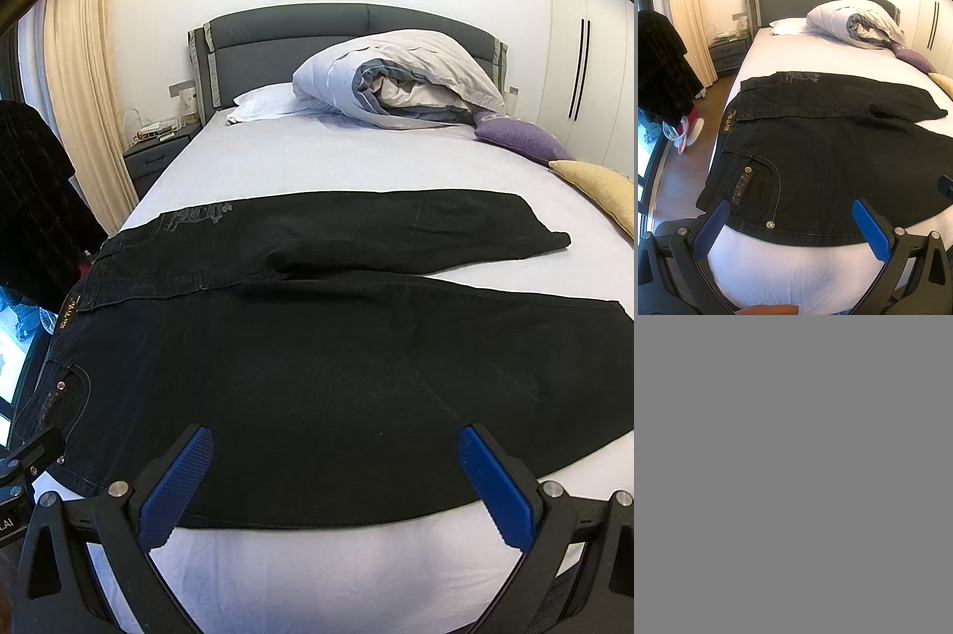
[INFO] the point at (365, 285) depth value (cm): 22.5
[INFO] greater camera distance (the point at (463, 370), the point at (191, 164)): point at (191, 164)
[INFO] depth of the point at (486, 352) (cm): 18.1
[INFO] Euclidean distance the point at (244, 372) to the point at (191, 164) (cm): 43.3
